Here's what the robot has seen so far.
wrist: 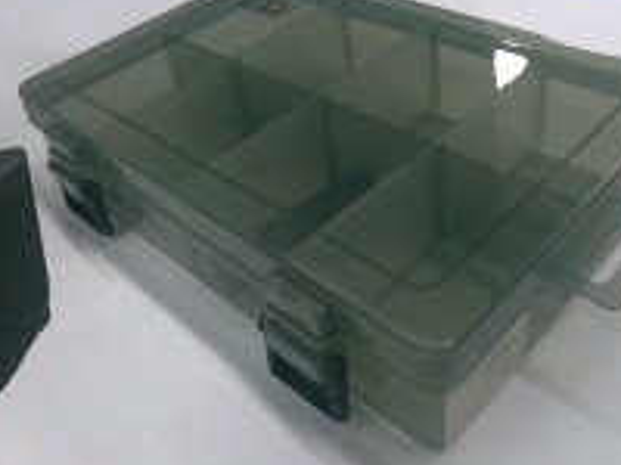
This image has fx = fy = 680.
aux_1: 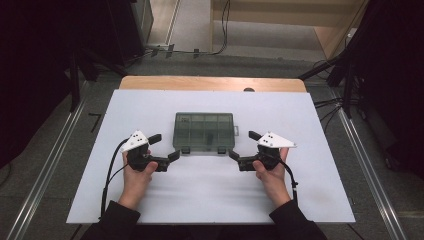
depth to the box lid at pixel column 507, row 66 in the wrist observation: 0.237 metres
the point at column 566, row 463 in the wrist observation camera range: 0.167 metres
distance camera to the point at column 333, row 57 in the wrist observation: 0.256 metres
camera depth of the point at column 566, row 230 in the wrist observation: 0.162 metres
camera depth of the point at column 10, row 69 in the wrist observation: 0.364 metres
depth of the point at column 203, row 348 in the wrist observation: 0.208 metres
